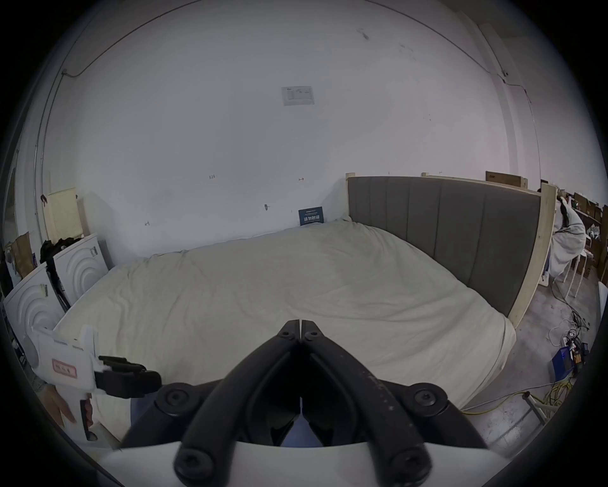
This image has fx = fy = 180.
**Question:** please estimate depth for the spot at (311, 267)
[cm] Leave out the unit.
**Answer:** 66.2

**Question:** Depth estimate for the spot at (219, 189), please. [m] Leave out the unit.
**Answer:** 1.102

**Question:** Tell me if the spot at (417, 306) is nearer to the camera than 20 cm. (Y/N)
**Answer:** N.

